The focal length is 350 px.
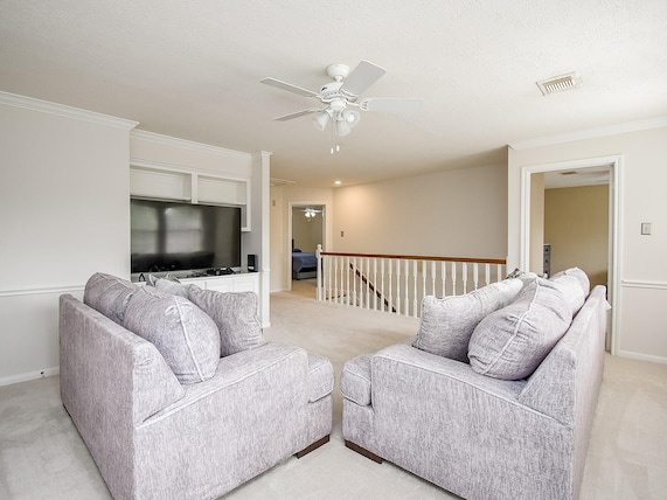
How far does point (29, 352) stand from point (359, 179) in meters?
5.28

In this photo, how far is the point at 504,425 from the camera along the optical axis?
138 cm

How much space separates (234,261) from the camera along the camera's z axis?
4.49 meters

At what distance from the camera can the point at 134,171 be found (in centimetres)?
385

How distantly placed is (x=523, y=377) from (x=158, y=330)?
157cm

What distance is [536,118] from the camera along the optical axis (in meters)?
3.29

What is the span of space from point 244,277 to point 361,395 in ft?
9.38

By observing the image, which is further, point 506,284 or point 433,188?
point 433,188

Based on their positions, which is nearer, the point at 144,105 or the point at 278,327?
the point at 144,105

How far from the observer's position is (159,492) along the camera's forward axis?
4.31 ft

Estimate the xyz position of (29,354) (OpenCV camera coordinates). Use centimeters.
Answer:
(-256, 88, 292)

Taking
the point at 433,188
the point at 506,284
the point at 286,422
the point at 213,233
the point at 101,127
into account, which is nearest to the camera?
the point at 286,422

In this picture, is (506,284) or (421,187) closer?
(506,284)

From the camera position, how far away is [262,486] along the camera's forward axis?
64.2 inches

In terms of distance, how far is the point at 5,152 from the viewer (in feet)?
9.12

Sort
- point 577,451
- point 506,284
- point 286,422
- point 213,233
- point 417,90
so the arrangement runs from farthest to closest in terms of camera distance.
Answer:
point 213,233
point 417,90
point 506,284
point 286,422
point 577,451

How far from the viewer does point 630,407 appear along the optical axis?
2.46 meters

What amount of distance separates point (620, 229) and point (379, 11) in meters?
3.35

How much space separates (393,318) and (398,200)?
100 inches

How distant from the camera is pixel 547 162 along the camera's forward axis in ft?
12.8

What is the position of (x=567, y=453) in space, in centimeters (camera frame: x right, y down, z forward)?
(83, 72, 125)

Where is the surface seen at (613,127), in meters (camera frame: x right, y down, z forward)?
(2.78, -1.21, 3.49)

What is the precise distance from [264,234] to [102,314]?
2823mm
